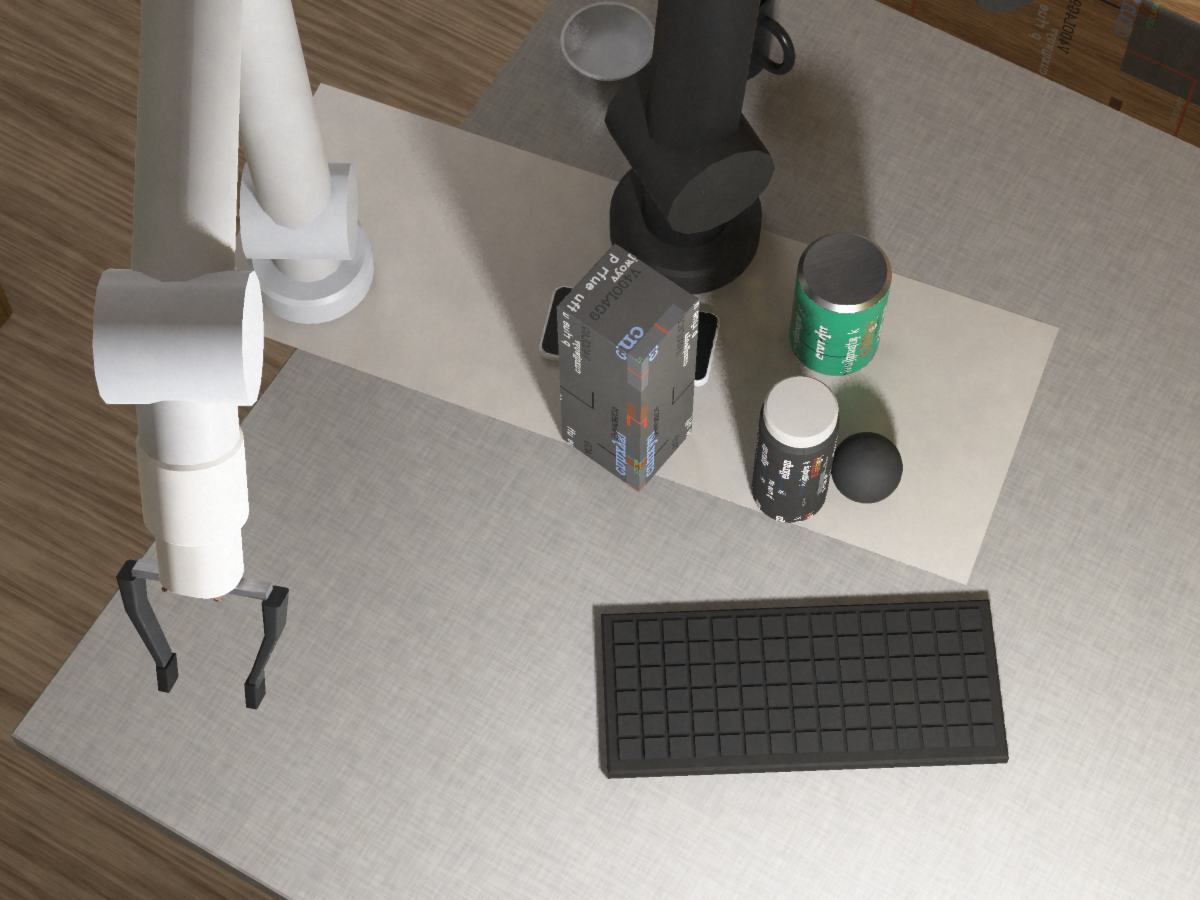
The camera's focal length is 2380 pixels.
[request] For the log: distance between the ball at (866,467) and the spot at pixel (176,860)? Answer in a sentence.
[reply] The estimated distance from the spot at pixel (176,860) to the ball at (866,467) is 1.20 m.
[request] how much deeper in the frame is the bowl at (608,40) than the spot at pixel (792,654)
Answer in a sentence.
[reply] The bowl at (608,40) is farther from the camera than the spot at pixel (792,654) by 0.28 m.
[request] The bowl at (608,40) is how far from the box at (627,366)? Answer in a sentence.
[reply] The bowl at (608,40) lies at a distance from the box at (627,366) of about 0.47 m.
[request] Tell me the distance from the camera to the can at (839,303). Answer in a sentence.
[reply] The camera is separated from the can at (839,303) by 1.85 m.
[request] distance from camera to the ball at (866,467)? Answer in a sentence.
[reply] The estimated depth of the ball at (866,467) from the camera is 1.85 m.
[request] Tell me: the box at (627,366) or the spot at pixel (1198,270), which is nearer the camera? Answer in a sentence.
[reply] Between the spot at pixel (1198,270) and the box at (627,366), the nearer to the camera turns out to be the box at (627,366).
